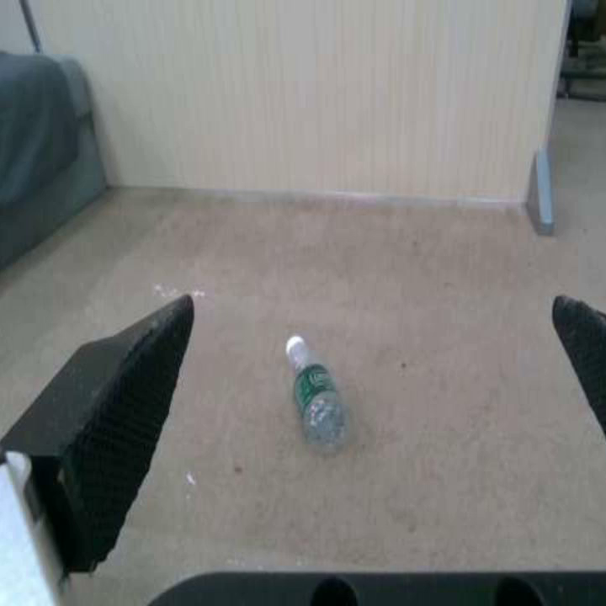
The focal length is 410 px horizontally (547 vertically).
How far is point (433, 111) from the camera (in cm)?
101.5
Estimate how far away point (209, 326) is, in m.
0.743
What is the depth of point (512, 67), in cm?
93.9
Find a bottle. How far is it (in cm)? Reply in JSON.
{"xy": [323, 413], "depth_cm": 51.1}
